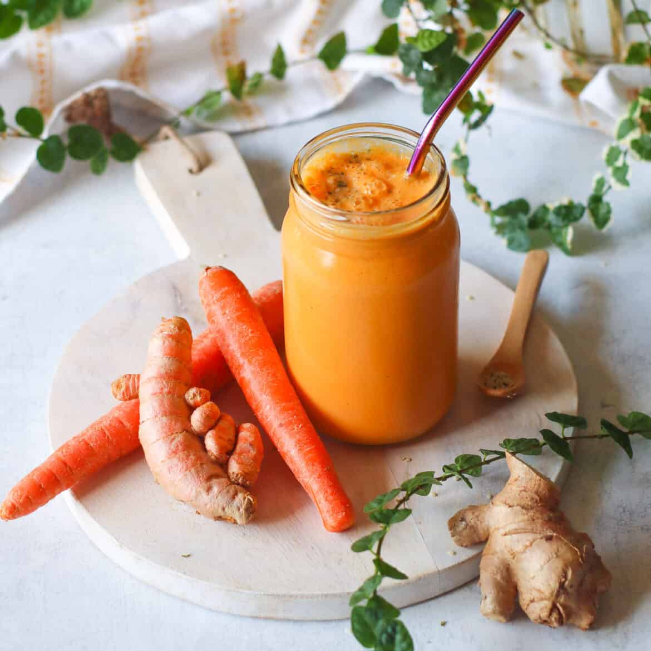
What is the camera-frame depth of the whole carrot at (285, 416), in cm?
65.0
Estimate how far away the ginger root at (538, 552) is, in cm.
58.1
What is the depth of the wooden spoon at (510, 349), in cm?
69.1
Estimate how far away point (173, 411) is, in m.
0.620
